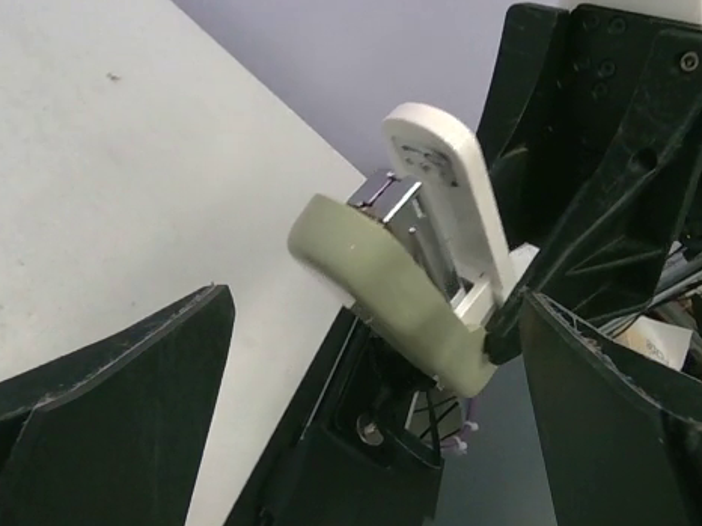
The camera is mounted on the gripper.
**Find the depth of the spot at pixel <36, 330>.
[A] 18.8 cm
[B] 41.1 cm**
[B] 41.1 cm

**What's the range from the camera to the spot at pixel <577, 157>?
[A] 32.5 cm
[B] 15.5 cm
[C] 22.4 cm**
[C] 22.4 cm

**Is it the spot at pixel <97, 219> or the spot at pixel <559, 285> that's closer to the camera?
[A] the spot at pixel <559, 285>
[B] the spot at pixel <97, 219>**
[A] the spot at pixel <559, 285>

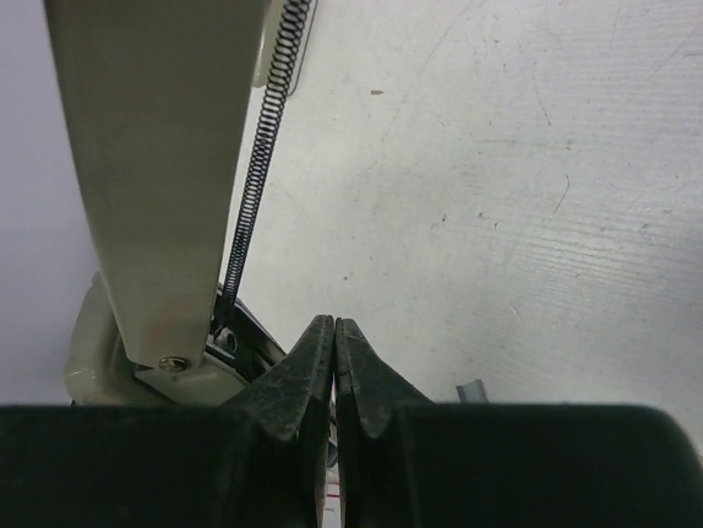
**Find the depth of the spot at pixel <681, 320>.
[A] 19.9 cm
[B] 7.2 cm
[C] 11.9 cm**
[A] 19.9 cm

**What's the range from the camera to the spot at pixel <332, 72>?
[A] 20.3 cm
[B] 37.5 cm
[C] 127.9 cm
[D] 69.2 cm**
[B] 37.5 cm

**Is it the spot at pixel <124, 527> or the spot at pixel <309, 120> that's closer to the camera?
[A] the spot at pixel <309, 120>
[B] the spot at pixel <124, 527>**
[B] the spot at pixel <124, 527>

